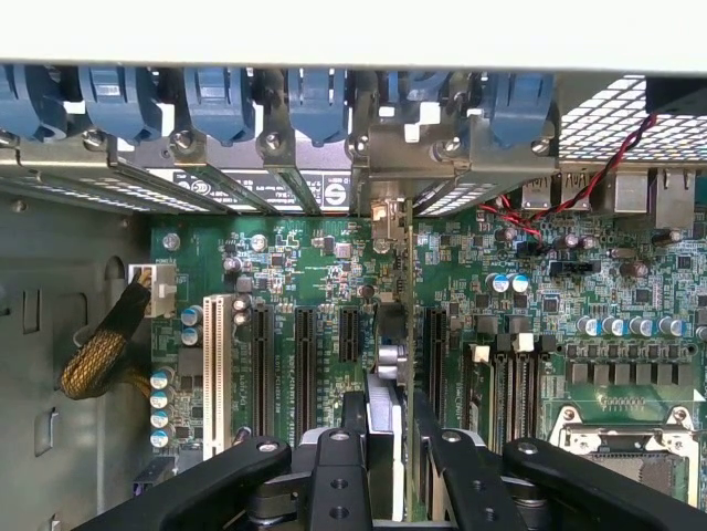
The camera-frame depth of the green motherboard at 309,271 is 20.9 cm.
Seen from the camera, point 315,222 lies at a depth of 20.8 cm.
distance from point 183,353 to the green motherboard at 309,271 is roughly 7.0 cm
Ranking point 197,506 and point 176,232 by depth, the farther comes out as point 176,232.
